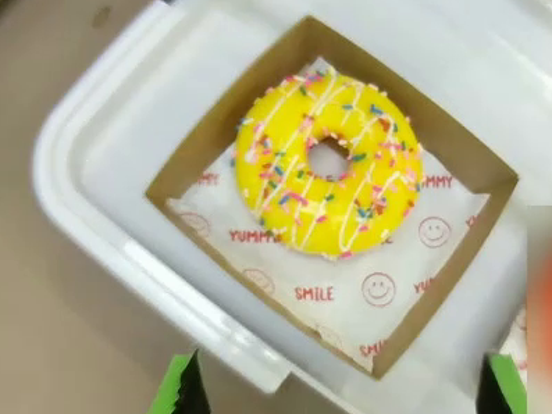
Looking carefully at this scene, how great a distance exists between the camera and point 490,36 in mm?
284

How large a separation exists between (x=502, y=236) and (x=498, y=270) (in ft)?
0.063

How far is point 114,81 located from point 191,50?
0.048 metres

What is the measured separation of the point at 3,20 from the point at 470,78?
30.5 cm

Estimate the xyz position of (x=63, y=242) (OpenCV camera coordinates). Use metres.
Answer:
(-0.119, 0.019, 0.262)

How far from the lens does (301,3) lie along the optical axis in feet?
0.933

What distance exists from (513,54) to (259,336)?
23.0 cm

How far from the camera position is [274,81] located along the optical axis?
26.4 centimetres

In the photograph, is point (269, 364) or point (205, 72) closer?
point (269, 364)

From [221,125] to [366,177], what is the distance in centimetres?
7.8

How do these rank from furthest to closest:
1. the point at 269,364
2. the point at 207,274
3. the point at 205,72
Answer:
the point at 205,72
the point at 207,274
the point at 269,364

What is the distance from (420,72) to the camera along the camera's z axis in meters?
0.277

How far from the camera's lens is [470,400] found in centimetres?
24.2

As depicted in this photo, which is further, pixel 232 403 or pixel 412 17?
pixel 412 17

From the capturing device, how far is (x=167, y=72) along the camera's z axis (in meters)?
0.269

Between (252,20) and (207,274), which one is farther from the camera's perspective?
(252,20)

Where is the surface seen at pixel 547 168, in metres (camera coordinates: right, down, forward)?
(0.161, -0.024, 0.268)

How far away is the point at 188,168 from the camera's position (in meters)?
0.249

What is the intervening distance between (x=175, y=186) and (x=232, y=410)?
0.119 metres

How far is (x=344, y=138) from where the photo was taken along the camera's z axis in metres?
0.240

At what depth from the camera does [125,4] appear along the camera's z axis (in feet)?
0.948

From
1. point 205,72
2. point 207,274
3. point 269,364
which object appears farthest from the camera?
point 205,72

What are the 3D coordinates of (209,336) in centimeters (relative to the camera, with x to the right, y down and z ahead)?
(-3.2, 6.1, 23.1)
